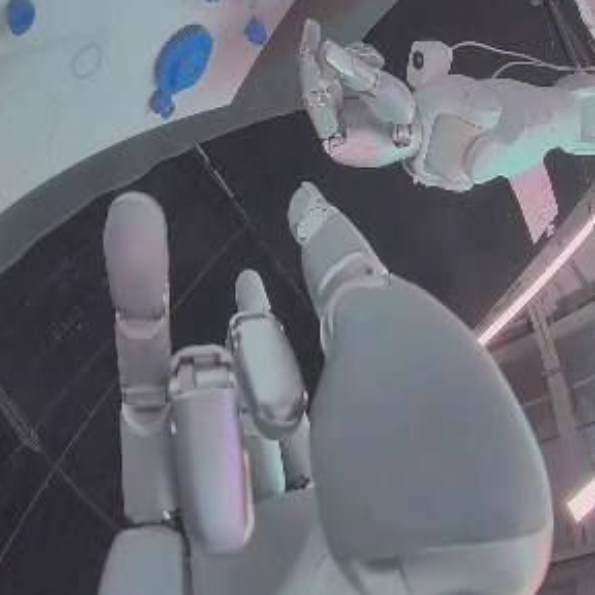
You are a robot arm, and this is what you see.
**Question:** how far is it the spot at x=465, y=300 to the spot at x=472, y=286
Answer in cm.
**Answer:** 6.0 centimeters

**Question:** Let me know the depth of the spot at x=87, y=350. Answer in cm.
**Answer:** 59.7 centimeters

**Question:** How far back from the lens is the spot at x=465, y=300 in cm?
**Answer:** 108.2 centimeters

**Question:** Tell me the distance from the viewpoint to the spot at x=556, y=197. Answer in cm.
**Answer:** 88.1 centimeters

